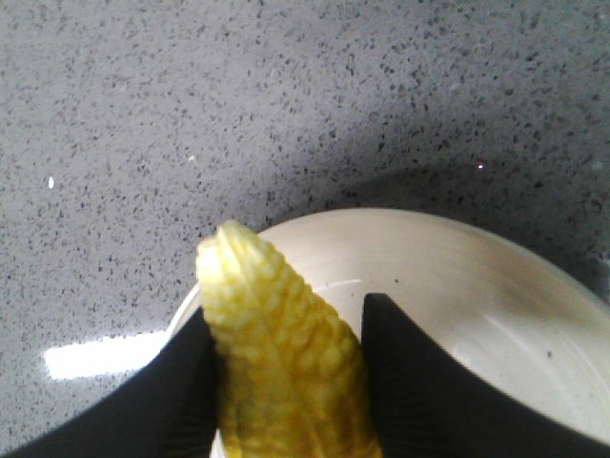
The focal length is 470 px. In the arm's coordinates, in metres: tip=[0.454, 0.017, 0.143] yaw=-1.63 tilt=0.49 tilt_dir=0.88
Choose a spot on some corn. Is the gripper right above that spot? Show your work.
Corn: at (293, 390)
Spot straight below the gripper: (295, 326)
Gap right in the picture ≈ 0.008 m
Gap up in the picture ≈ -0.005 m
Picture right, in the arm's axes = (cos(yaw), sin(yaw)) = (cos(-1.63), sin(-1.63)) = (-0.059, -0.998)
Picture up, in the arm's axes = (-sin(yaw), cos(yaw)) = (0.998, -0.059)
Move = gap right · picture right + gap up · picture up = 0.008 · (-0.059, -0.998) + (-0.005) · (0.998, -0.059) = (-0.005, -0.008) m
Goal = tip + move = (0.454, 0.017) + (-0.005, -0.008) = (0.449, 0.009) m
Distance to move = √((-0.005)² + (-0.008)²) = 0.009 m
Lined up (within 0.02 m)? 0.009 < 0.02, so yes
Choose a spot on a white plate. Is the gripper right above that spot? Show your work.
White plate: at (518, 320)
Spot straight below the gripper: (295, 326)
Gap right in the picture ≈ 0.055 m
Gap up in the picture ≈ -0.010 m
Picture right, in the arm's axes = (cos(yaw), sin(yaw)) = (cos(-1.63), sin(-1.63)) = (-0.059, -0.998)
Picture up, in the arm's axes = (-sin(yaw), cos(yaw)) = (0.998, -0.059)
Move = gap right · picture right + gap up · picture up = 0.055 · (-0.059, -0.998) + (-0.010) · (0.998, -0.059) = (-0.013, -0.054) m
Goal = tip + move = (0.454, 0.017) + (-0.013, -0.054) = (0.441, -0.037) m
Distance to move = √((-0.013)² + (-0.054)²) = 0.056 m
Lined up (within 0.02 m)? 0.056 ≥ 0.02, so no
